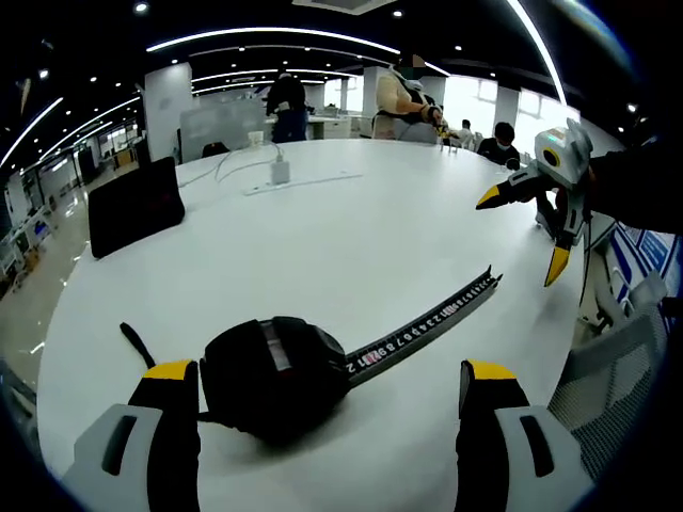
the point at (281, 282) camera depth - 10.0 in
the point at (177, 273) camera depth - 9.9 in
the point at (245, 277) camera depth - 10.0 in
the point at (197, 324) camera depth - 7.7 in
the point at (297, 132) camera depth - 91.8 in
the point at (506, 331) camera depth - 7.8 in
